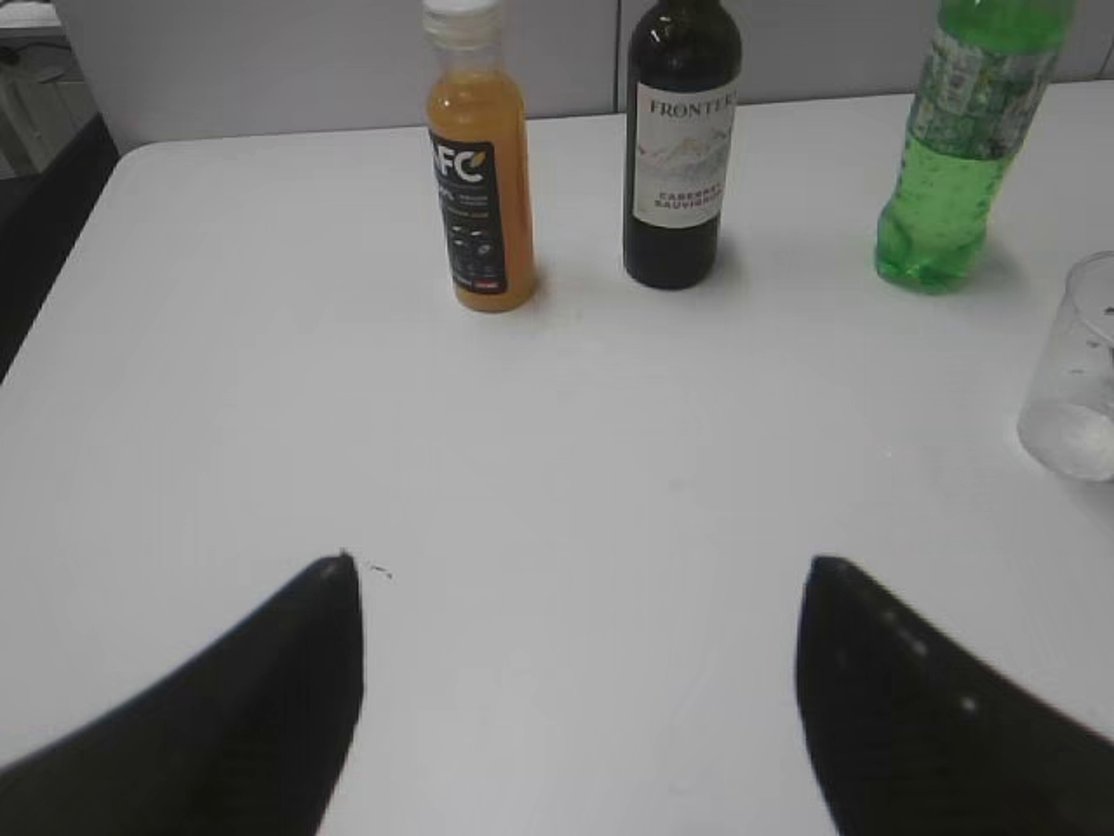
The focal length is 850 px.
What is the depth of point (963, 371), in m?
0.496
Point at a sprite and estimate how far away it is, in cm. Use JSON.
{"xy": [958, 141], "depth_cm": 45.3}
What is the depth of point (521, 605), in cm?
39.3
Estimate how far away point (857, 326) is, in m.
0.525
